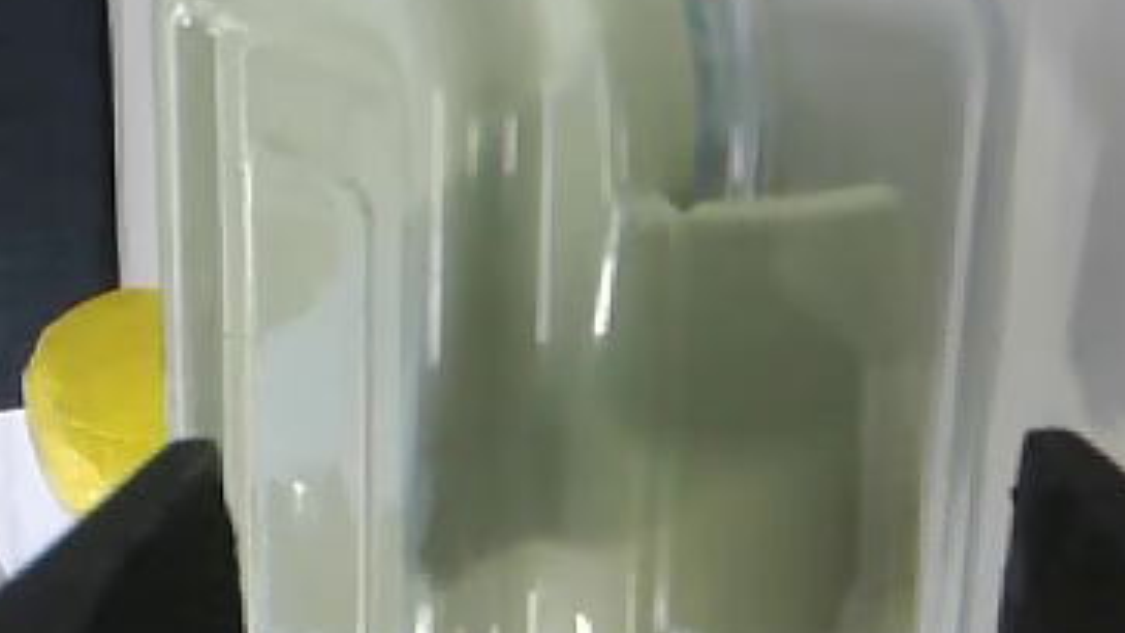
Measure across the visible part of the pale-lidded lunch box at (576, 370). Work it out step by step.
Actual size ≈ 9.0 cm
Edges: (172, 370), (987, 370)
Size in the image = 987 - 172 = 815 px
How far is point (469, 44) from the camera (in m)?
0.107
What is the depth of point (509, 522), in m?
0.114
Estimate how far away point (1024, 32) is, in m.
0.145
